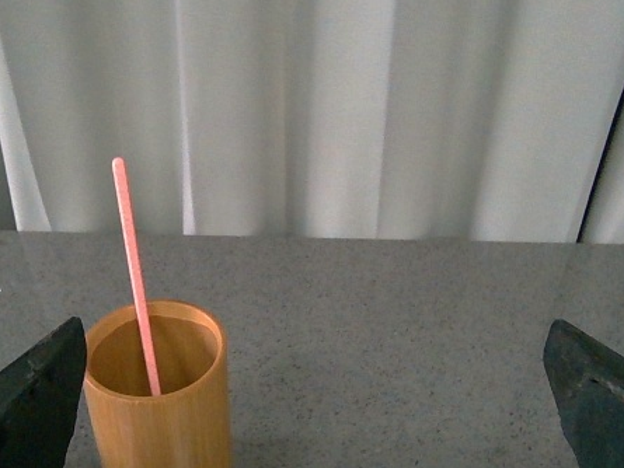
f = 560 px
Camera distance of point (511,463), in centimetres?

Roughly 41.1 centimetres

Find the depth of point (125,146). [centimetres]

Roughly 62.1 centimetres

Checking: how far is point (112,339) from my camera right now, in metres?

Roughly 0.325 metres

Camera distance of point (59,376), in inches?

Roughly 3.3 inches

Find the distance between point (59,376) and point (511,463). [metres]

Roughly 0.397 metres

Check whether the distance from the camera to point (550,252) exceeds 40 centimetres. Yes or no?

Yes

